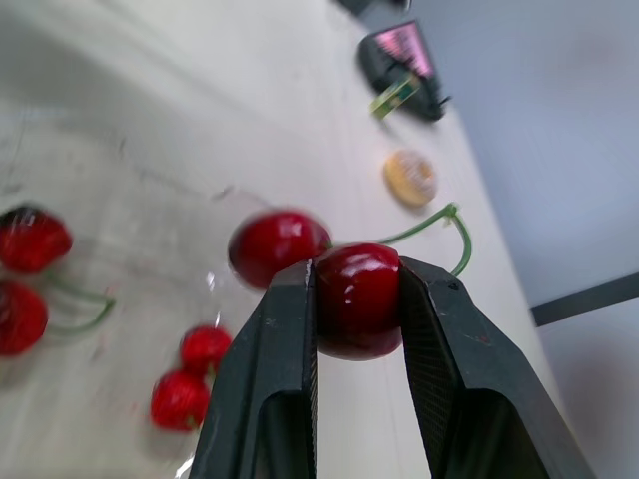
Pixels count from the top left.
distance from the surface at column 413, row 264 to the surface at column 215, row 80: 0.326 m
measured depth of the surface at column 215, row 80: 0.355 m
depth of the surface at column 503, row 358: 0.062 m
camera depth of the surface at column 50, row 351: 0.179 m
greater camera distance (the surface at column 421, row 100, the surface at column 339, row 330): The surface at column 421, row 100
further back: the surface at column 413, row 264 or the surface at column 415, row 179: The surface at column 415, row 179
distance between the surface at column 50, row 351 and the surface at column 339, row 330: 0.161 m
